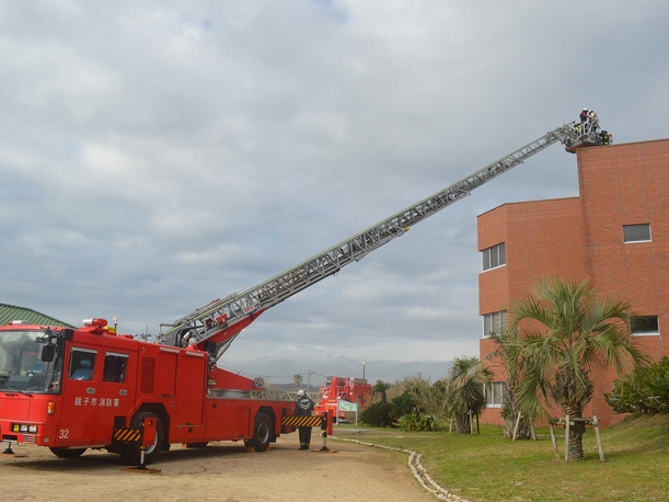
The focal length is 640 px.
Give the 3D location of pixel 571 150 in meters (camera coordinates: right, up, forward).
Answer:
(10.51, 4.45, 28.53)

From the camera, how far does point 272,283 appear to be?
20.3 metres

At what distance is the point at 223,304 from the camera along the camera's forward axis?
19356mm

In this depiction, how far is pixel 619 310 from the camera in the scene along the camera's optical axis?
43.3 feet

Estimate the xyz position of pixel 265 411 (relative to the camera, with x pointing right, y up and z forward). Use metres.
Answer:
(-1.93, -4.48, 18.00)

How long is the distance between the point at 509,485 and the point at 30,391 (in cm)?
865

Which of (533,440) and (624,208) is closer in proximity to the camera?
(533,440)

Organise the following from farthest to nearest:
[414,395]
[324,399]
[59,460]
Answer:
1. [324,399]
2. [414,395]
3. [59,460]

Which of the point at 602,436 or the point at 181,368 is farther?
the point at 602,436

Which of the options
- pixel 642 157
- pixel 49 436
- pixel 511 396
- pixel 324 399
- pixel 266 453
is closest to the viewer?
pixel 49 436

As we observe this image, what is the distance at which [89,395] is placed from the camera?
12.4 metres

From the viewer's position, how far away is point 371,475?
43.9ft

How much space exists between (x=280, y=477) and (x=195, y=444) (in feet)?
23.5

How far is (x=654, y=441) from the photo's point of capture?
48.1 ft

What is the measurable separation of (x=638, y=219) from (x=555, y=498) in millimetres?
18968

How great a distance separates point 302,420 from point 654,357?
1440 centimetres

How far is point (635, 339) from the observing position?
1344cm

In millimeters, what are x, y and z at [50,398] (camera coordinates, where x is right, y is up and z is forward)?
(-5116, -2658, 11659)

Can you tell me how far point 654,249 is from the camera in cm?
2503

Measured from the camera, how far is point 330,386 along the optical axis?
142 feet

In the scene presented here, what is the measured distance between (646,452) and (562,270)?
15948 mm

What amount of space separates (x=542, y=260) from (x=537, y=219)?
74.5 inches
